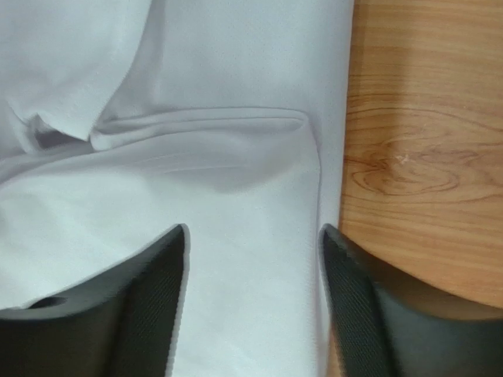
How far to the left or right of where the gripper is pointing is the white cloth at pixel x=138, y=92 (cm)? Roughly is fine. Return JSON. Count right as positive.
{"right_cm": -6}

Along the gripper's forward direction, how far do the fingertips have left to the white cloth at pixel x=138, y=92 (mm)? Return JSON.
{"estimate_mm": 71}

